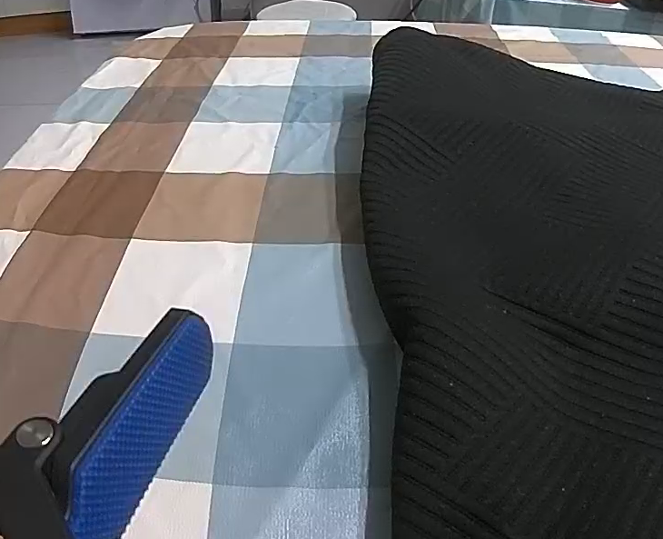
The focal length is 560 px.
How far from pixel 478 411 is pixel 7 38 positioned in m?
3.224

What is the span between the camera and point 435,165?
1.055 ft

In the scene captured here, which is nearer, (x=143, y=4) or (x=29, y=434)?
(x=29, y=434)

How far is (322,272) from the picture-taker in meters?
0.286

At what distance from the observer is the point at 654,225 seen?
27.0 centimetres

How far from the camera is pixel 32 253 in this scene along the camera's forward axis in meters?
0.277

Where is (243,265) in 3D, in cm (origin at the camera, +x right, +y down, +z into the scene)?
(-4.4, -0.1, 28.9)

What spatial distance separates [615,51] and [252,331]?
1.749 ft

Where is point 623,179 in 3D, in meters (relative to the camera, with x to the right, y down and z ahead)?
(0.172, -0.050, 0.305)

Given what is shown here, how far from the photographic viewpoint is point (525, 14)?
1.273 m

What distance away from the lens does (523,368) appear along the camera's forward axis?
8.07 inches

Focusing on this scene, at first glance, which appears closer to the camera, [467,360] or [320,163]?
[467,360]

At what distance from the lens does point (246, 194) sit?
1.102 feet

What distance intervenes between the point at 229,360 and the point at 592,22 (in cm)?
141.9

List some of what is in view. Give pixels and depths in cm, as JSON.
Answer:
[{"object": "smooth woven checked tablecloth", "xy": [189, 164], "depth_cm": 35.6}, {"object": "checked cloth", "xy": [116, 218], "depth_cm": 30.6}]

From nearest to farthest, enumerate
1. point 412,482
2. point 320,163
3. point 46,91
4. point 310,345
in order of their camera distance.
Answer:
1. point 412,482
2. point 310,345
3. point 320,163
4. point 46,91

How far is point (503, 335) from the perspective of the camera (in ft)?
0.717

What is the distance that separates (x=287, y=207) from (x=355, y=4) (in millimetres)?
2138
